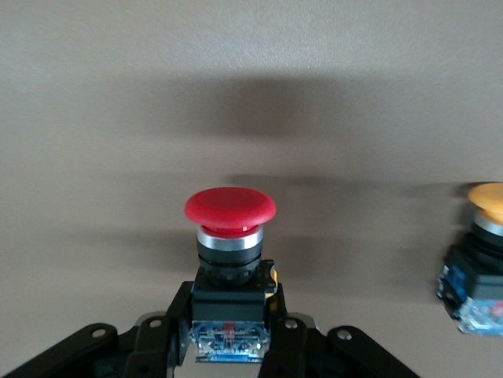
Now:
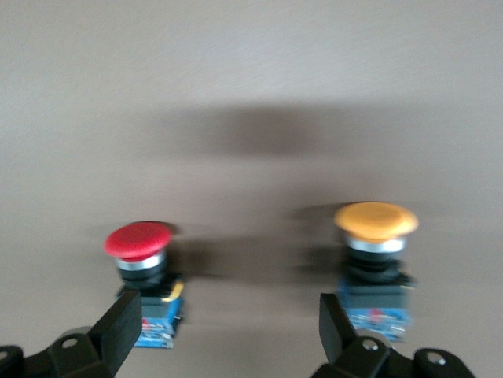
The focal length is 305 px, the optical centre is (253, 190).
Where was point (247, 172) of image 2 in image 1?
[364, 139]
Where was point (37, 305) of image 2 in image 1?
[94, 274]
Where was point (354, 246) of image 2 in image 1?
[490, 230]
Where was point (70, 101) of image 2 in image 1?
[159, 38]
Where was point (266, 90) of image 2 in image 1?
[406, 40]
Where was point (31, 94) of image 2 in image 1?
[110, 25]
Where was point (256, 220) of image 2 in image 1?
[363, 194]
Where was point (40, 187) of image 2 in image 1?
[110, 141]
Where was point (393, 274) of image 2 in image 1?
out of view
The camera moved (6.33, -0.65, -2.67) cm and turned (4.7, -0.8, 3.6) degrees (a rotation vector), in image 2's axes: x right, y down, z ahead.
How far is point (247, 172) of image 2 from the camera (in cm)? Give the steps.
Match in image 1: (364, 139)
Lens distortion: small
With the camera's turn undone = (364, 139) rotated by (-4.7, 0.8, -3.6) degrees = (365, 157)
Disparity in x = 365 - 247 = 118 px
Pixels from centre = 365 - 253 = 112 px
Depth = (focal length · move right - pixels from centre · move ahead) / disparity = (305 · 6.33 - 112 · (-2.67)) / 118 = (1930.65 - (-299.04)) / 118 = 2229.69 / 118 = 18.9 cm
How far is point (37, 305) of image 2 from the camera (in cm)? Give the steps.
Match in image 1: (94, 274)
Lens distortion: small
With the camera's turn undone = (94, 274) rotated by (-4.7, 0.8, -3.6) degrees = (102, 311)
Disparity in x = 102 - 37 = 65 px
Pixels from centre = 102 - 253 = -151 px
Depth = (focal length · move right - pixels from centre · move ahead) / disparity = (305 · 6.33 - (-151) · (-2.67)) / 65 = (1930.65 - 403.17) / 65 = 1527.48 / 65 = 23.5 cm
